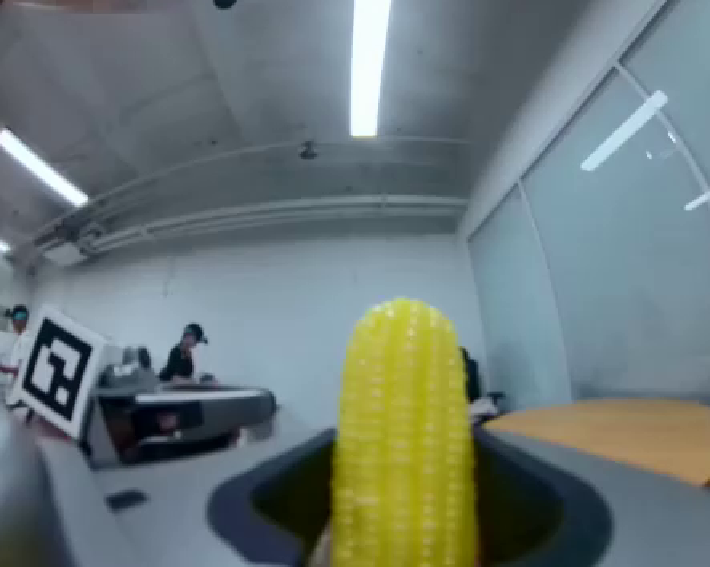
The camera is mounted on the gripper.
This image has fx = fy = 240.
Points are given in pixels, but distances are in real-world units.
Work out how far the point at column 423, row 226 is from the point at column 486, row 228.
0.88m.

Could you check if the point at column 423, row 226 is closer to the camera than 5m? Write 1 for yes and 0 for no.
1

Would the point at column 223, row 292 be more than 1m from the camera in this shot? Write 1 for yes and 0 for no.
1

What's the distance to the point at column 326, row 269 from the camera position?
2.83m.

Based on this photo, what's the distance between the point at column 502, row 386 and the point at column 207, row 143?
4.26m.

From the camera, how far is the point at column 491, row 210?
2.02m.

